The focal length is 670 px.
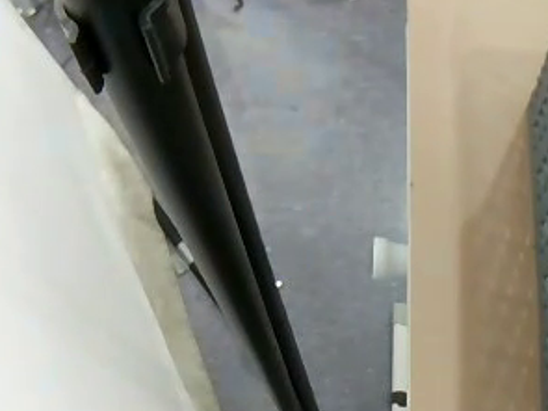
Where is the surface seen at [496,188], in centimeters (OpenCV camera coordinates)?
(13.7, -1.2, 40.2)

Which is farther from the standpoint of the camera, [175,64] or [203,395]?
[203,395]

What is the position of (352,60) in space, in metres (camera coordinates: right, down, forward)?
(0.175, -0.339, 1.543)

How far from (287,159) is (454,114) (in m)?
1.025

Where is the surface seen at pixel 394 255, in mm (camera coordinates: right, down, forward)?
(233, 96, 1291)

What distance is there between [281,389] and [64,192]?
570 mm

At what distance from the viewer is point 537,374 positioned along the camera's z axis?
0.350m

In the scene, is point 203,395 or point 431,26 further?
point 203,395

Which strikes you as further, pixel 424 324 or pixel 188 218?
pixel 424 324

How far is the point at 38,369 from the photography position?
0.612 m

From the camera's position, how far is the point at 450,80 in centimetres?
43.9

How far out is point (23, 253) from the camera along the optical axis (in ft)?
2.396

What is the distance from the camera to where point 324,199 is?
1.399 meters

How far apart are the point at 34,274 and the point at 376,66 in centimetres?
102.0

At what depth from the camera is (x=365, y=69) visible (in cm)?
152.8

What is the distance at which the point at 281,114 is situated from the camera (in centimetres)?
149.8

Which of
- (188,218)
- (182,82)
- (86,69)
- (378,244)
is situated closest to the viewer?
(86,69)

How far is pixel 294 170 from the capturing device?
4.706 feet

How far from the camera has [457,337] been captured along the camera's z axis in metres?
0.364

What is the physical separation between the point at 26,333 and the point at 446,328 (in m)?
0.438

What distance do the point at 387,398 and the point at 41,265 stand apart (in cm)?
71.4

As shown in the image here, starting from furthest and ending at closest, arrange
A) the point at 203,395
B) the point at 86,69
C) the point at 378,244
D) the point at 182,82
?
the point at 378,244, the point at 203,395, the point at 182,82, the point at 86,69

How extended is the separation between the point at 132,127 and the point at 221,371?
1.101 metres
